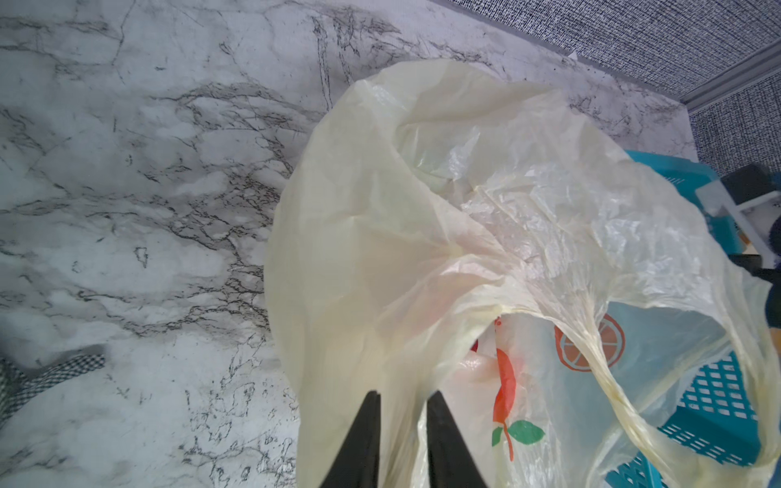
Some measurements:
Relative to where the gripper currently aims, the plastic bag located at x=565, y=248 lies 9.7 cm to the right and 1.6 cm up.
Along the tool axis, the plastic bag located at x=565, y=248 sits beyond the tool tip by 8.0 cm.
